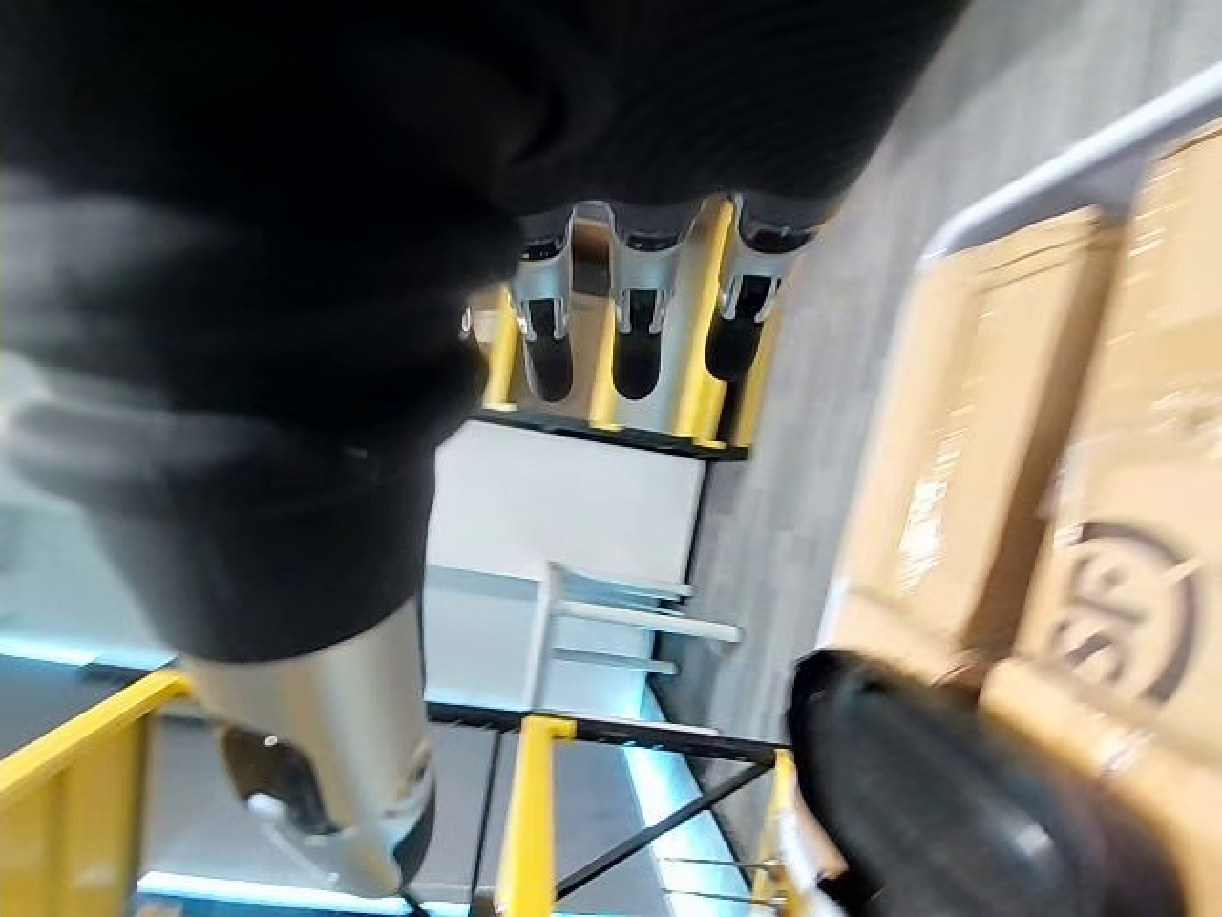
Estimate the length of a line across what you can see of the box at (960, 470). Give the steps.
True span ≈ 25.1 cm
Opposite edges: (920, 621), (1025, 228)
Span in the image = √((1025 - 920)² + (621 - 228)²) = 407 px
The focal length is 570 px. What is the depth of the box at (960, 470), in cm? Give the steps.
Depth = focal length × true span / span in the image = 570 × 25.1 / 407 = 35.2 cm
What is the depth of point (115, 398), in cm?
5.9
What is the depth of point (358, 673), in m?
0.08
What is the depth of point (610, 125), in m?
0.06
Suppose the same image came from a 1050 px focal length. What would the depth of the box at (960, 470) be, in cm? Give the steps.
Depth = focal length × true span / span in the image = 1050 × 25.1 / 407 = 64.8 cm
